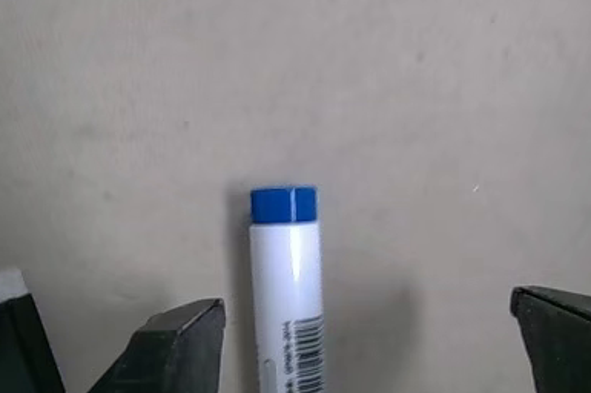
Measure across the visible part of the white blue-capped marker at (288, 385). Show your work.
True size ≈ 1.3 cm
Opposite edges: (260, 387), (324, 384)
Apparent size = √((324 - 260)² + (387 - 384)²) = 64 px
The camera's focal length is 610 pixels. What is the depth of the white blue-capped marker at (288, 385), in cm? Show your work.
Depth = focal length · true size / apparent size = 610 · 1.3 / 64 = 12.4 cm
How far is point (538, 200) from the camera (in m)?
0.139
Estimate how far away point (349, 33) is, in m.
0.132
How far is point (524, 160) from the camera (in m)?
0.138
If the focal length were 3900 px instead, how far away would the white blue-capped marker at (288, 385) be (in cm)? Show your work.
Depth = focal length · true size / apparent size = 3900 · 1.3 / 64 = 79.2 cm
